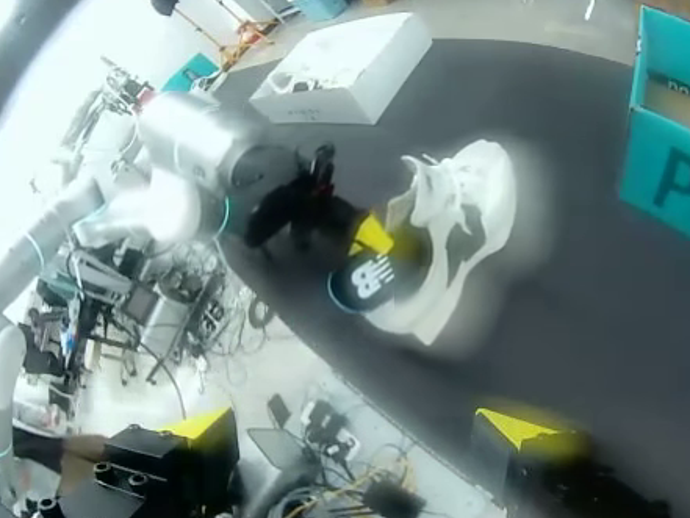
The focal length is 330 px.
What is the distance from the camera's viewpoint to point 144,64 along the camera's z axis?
10.446ft

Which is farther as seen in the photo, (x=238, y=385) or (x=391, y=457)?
(x=238, y=385)

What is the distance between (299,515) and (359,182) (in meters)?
1.082

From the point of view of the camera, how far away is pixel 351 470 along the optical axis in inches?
38.69

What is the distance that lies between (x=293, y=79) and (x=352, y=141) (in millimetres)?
252

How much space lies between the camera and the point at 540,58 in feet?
1.497

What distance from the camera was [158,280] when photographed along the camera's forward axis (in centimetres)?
201.1

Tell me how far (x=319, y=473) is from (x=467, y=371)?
977 millimetres

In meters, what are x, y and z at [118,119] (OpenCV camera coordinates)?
(-2.973, -1.922, 3.324)

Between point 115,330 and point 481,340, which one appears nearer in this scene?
point 481,340

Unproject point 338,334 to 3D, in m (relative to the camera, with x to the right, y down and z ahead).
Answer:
(-0.010, 0.107, 0.466)

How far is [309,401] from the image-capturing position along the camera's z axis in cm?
118.8

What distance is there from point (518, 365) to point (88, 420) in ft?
15.902

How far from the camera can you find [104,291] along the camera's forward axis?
6.112ft

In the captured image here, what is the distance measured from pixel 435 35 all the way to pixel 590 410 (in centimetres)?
262.0

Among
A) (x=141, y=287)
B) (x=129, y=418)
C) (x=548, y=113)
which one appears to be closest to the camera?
(x=548, y=113)

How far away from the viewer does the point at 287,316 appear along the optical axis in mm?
536

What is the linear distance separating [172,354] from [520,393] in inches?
85.79

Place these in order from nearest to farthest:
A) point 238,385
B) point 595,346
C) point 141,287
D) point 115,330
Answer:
point 595,346 → point 238,385 → point 141,287 → point 115,330

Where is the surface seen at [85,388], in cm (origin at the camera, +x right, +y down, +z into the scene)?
(-372.9, 169.2, 333.8)

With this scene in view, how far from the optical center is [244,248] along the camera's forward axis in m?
0.681

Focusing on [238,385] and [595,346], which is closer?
[595,346]

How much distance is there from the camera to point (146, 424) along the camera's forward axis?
203.3 cm
